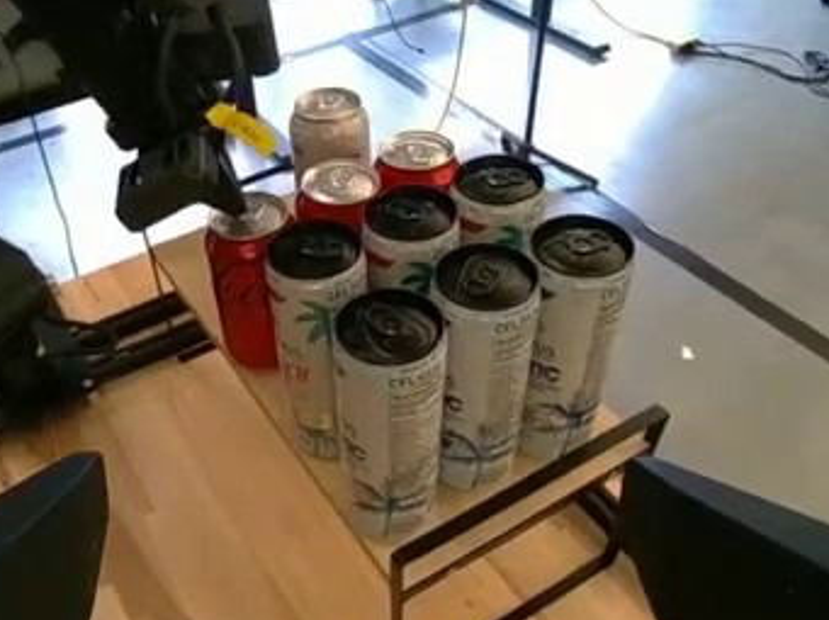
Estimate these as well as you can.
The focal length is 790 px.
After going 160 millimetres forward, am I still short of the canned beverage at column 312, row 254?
yes

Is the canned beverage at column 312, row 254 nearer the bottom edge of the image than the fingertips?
no

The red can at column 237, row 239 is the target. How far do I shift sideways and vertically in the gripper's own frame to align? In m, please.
0.059 metres to the left, then 0.057 metres down

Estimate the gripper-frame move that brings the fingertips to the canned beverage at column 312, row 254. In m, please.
0.010 metres to the left, then 0.049 metres down, then 0.335 metres forward

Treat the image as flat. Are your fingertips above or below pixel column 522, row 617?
above

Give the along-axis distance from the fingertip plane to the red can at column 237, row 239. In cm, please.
41.1 centimetres

